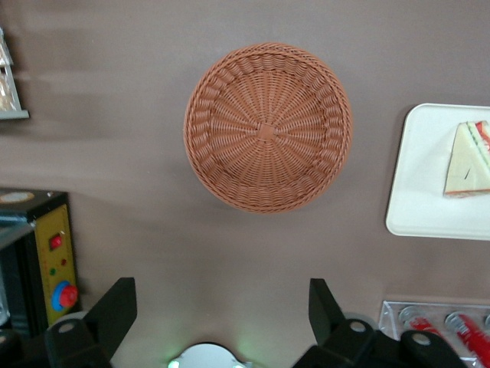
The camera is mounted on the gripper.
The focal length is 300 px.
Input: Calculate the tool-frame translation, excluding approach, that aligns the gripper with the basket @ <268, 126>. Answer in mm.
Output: It's 54 mm to the right and 99 mm up.
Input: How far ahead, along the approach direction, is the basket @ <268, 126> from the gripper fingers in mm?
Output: Roughly 412 mm.
